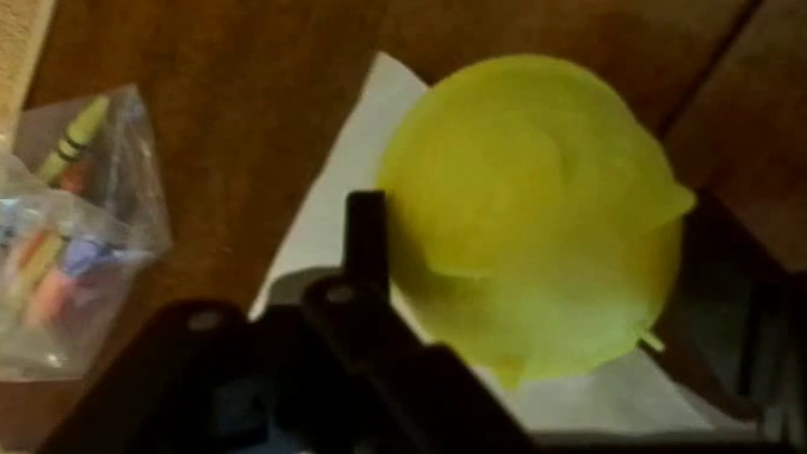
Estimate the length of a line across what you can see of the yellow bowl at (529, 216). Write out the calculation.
Physical size ≈ 5.7 cm
Opposite edges: (501, 56), (575, 376)
Size in the image = sqrt((575 - 501)^2 + (376 - 56)^2) = 328 px
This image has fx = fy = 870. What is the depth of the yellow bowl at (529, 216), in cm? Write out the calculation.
Depth = focal length * physical size / size in the image = 870 * 5.7 / 328 = 15.1 cm
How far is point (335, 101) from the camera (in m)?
0.241
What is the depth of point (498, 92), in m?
0.152
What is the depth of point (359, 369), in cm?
9.9
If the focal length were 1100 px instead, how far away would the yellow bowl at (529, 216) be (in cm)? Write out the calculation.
Depth = focal length * physical size / size in the image = 1100 * 5.7 / 328 = 19.1 cm
